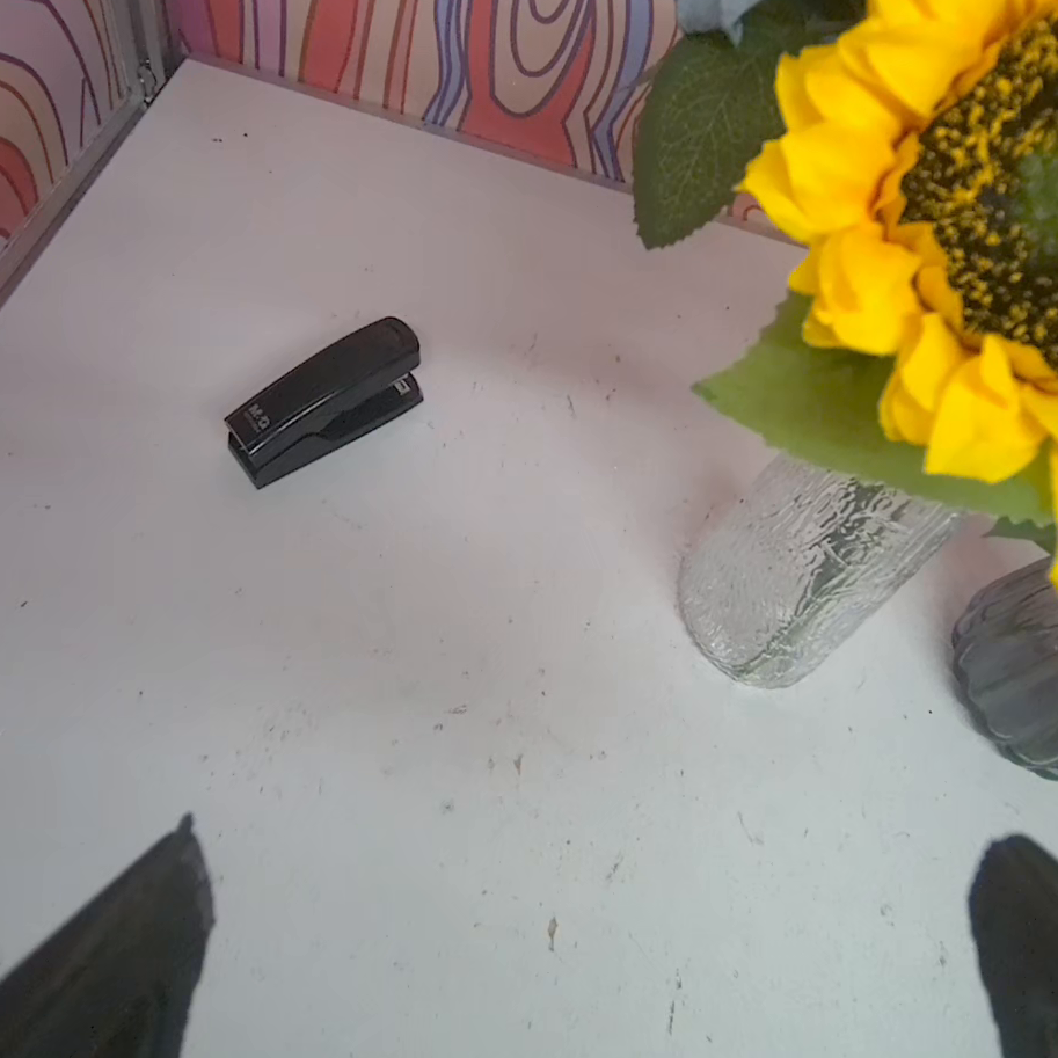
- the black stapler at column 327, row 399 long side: 4 inches.
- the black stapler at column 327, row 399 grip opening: 2 inches.
